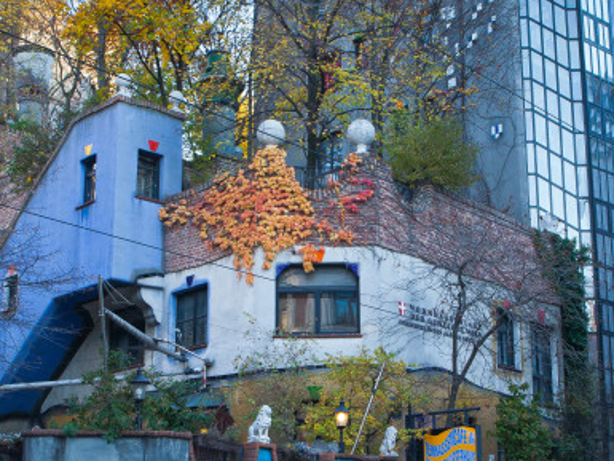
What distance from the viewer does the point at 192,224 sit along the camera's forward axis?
28.3m

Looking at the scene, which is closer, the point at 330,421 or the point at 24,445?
the point at 24,445

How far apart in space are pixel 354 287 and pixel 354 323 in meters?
0.87

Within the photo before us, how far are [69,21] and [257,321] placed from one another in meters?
17.0

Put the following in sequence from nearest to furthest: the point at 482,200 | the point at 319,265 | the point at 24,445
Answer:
1. the point at 24,445
2. the point at 319,265
3. the point at 482,200

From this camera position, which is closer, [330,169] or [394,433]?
[394,433]

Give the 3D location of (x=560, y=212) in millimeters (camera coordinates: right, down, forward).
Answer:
(7234, -495, 32700)

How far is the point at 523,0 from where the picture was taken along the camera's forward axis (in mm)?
33874

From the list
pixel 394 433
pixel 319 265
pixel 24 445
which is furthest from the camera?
pixel 319 265

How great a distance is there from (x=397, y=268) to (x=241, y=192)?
4.12 meters

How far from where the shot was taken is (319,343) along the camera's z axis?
2591cm

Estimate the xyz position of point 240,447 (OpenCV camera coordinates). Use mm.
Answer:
(-1094, 3558, 18768)

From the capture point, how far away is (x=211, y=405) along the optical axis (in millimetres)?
25489

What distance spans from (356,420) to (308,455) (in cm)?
461

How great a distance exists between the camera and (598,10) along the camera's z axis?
36.5m

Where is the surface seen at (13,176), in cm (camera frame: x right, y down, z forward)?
(-852, -156, 3379)

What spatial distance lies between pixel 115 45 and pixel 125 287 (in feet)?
39.6

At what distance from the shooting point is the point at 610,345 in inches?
1271

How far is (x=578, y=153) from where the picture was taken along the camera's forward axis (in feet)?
112

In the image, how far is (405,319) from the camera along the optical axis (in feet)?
86.8

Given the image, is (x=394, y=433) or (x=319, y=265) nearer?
(x=394, y=433)

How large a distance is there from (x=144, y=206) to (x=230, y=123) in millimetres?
7261

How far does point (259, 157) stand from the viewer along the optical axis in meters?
27.3
